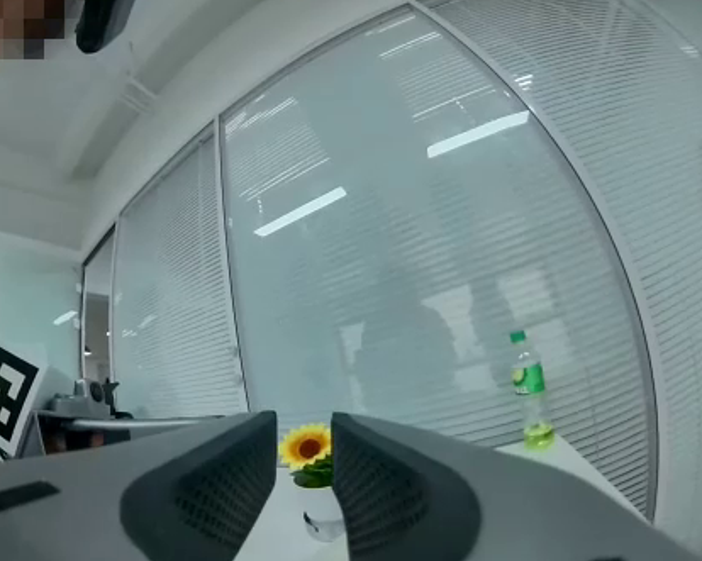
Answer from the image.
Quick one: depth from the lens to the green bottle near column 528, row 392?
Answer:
427 mm.
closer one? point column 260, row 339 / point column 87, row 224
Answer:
Point column 260, row 339.
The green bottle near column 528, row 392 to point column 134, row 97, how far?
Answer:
2875 mm.
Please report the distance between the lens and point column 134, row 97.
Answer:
1395 mm.
